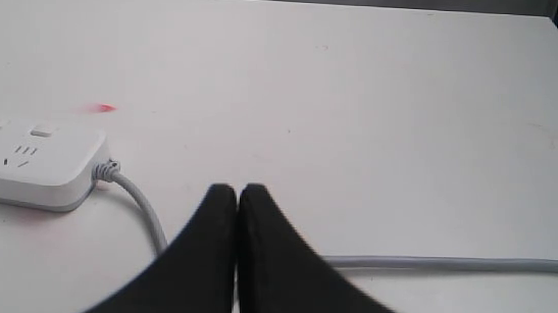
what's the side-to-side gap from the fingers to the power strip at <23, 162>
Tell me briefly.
14.3 centimetres to the left.
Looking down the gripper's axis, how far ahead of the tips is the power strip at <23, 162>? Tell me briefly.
Roughly 21.7 centimetres.
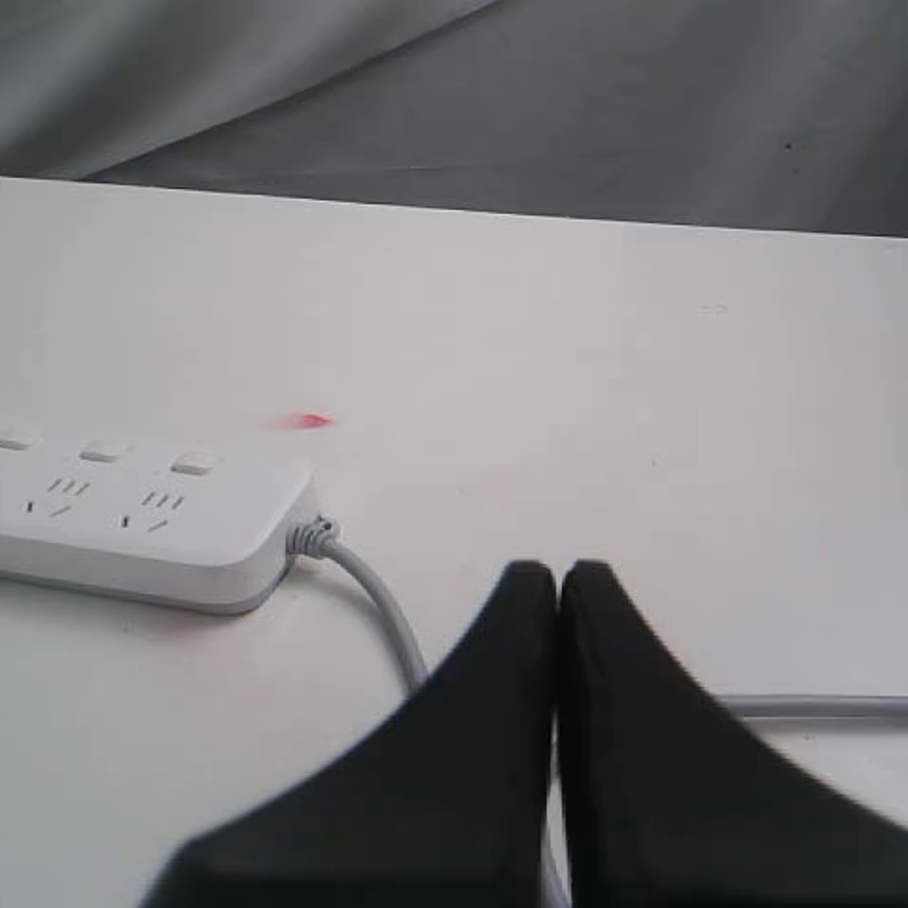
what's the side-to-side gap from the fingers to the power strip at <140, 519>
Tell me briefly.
15.1 centimetres to the left.
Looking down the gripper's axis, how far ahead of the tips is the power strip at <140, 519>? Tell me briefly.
Roughly 21.8 centimetres.
